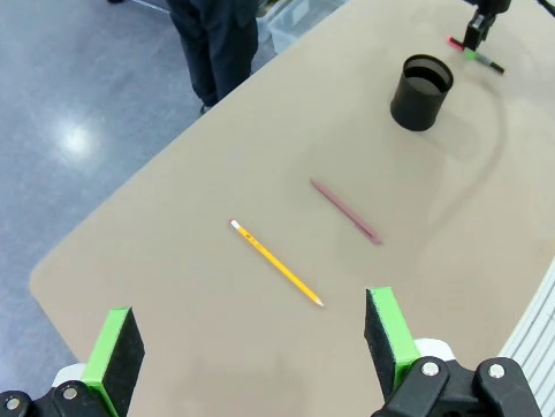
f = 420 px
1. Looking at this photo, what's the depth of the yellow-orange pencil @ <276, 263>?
I'd estimate 58.6 cm.
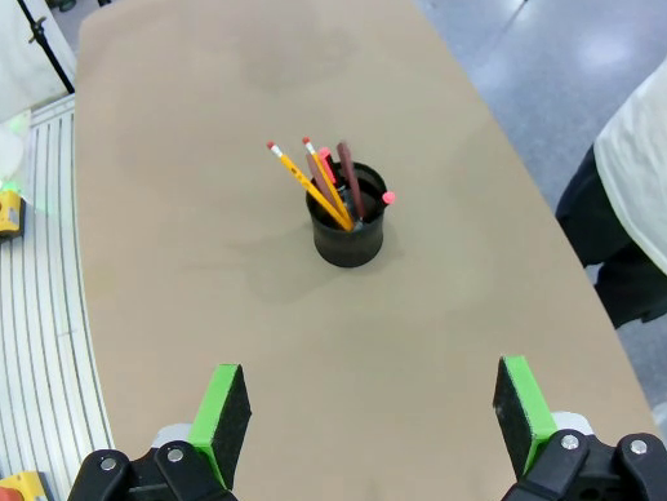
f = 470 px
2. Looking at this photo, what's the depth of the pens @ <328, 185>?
I'd estimate 47.1 cm.
